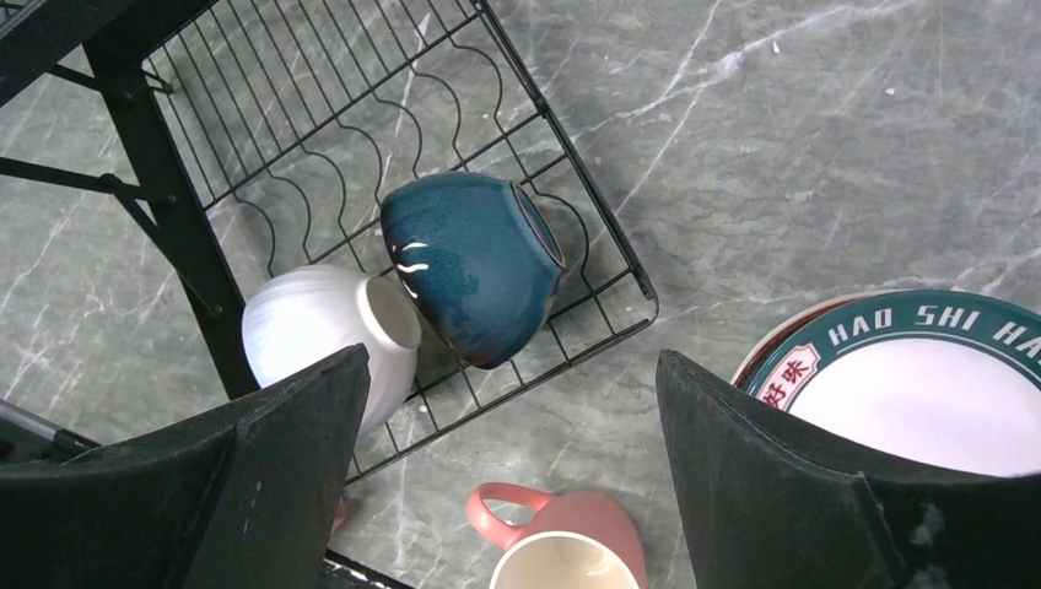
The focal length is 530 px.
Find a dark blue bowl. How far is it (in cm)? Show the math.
Pixel: (468, 236)
Endpoints: (428, 176), (527, 343)
Span in pixels = sqrt((527 - 428)**2 + (343 - 176)**2) = 194 px
Real span ~ 10.8 cm
Distance = focal length * real span / span in pixels = 530 * 10.8 / 194 = 29.5 cm
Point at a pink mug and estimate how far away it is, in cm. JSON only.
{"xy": [583, 515], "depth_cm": 30.9}
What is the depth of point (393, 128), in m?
0.420
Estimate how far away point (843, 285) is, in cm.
34.4
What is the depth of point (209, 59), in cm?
46.3
